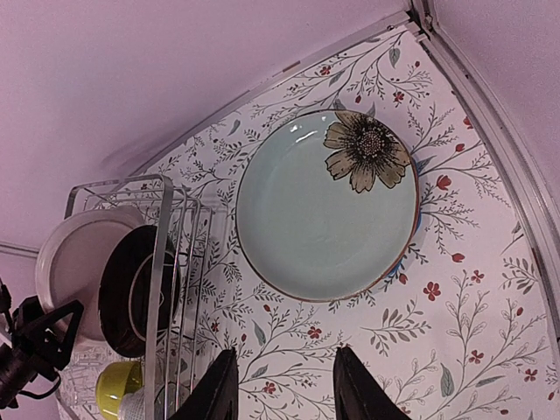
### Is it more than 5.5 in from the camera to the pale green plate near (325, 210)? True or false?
true

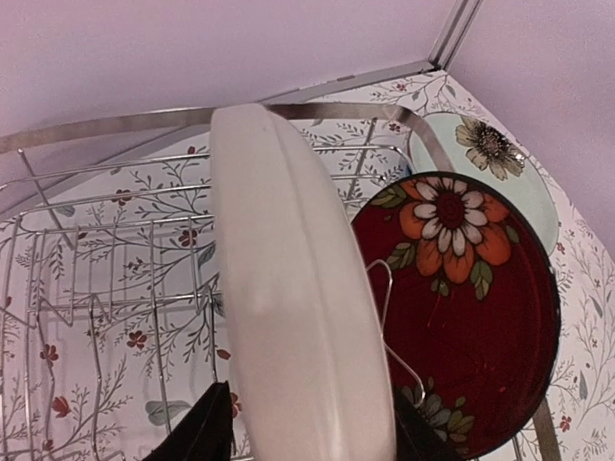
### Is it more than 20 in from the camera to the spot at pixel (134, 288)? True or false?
false

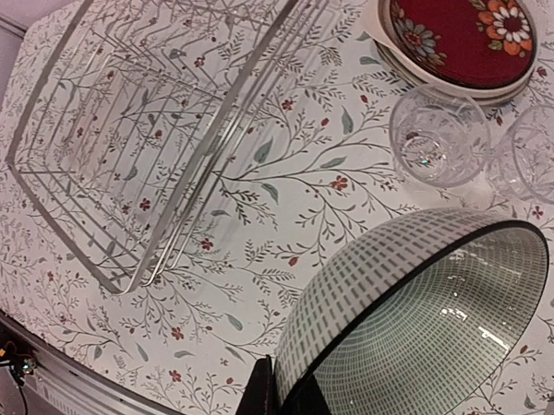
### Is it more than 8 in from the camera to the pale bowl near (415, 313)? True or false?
false

